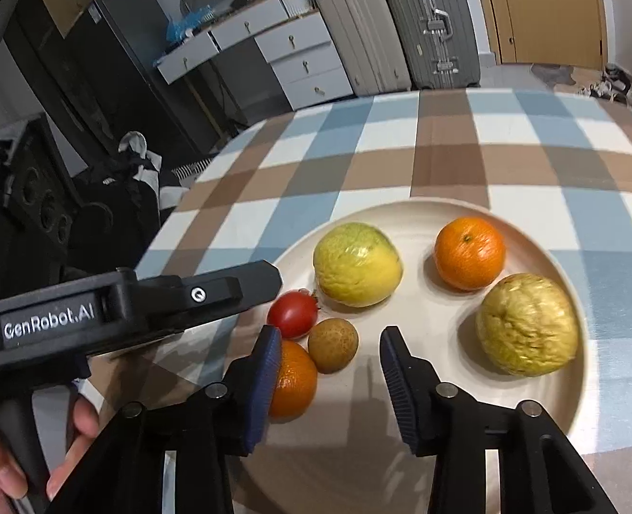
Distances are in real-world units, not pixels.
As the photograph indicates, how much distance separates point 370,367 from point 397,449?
0.050 m

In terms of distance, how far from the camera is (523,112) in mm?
242

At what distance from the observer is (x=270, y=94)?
5.928 ft

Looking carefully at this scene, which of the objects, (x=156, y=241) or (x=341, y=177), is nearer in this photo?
(x=341, y=177)

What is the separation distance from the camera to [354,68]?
1.196 m

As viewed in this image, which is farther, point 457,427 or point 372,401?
point 372,401

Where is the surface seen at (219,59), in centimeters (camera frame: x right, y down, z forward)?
(-68.0, -135.2, 160.4)

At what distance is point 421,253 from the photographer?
182 millimetres

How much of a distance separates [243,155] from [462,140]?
0.303m

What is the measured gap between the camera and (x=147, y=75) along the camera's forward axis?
4.244 feet

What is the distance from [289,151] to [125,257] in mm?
409

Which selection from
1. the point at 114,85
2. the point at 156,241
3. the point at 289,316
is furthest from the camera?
the point at 114,85

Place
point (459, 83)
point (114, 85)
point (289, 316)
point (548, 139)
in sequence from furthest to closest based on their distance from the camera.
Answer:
point (114, 85), point (459, 83), point (548, 139), point (289, 316)

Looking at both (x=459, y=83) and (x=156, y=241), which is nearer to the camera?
(x=156, y=241)

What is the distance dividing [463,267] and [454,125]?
0.208m

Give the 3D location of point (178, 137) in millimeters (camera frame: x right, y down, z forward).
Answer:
(-898, -774, 1645)

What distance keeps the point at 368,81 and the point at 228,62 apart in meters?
1.047

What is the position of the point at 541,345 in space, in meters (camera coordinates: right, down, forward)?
(0.091, 0.035, 0.089)

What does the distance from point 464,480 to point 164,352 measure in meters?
0.254

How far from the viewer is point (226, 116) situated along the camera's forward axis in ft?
6.096

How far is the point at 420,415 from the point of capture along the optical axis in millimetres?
69

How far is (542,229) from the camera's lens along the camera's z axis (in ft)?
0.524

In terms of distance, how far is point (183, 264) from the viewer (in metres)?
0.298
